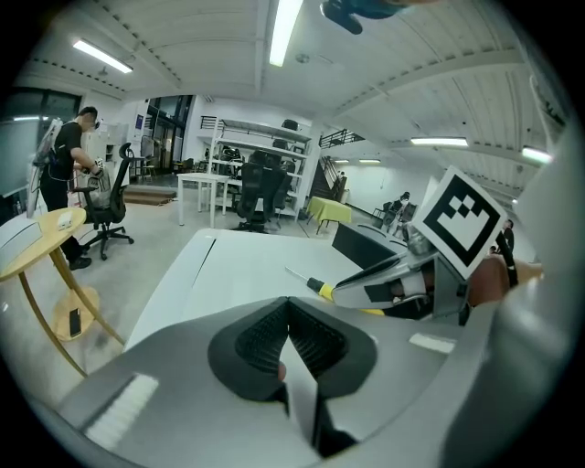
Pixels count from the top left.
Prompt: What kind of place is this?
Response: It is a large indoor workspace, like a workshop or lab, with a white ceiling and long strip lights.

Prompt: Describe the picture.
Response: A fisheye view past a gripper's dark jaws shows a white table with a screwdriver and another gripper bearing a black-and-white marker, with a person standing by an office chair, shelves and other furniture in a big bright room.

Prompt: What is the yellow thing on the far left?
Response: It is a round wooden table with curved legs.

Prompt: What's the depth to the screwdriver at column 315, row 286 in cm? Number only.
Response: 18.9

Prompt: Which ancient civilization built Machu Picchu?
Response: Machu Picchu was built by the Inca in the 15th century.

